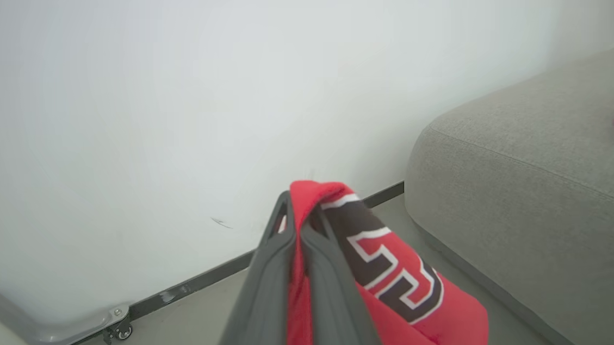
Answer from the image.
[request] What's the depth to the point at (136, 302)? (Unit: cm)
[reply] about 67.5 centimeters
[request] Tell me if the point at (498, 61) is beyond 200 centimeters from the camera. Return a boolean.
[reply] false
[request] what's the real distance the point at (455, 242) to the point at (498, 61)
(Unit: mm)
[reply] about 673 millimeters
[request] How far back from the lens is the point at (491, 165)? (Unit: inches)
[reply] about 16.7 inches
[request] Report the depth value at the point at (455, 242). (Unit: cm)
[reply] about 52.9 centimeters
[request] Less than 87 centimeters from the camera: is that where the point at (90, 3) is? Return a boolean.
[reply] true
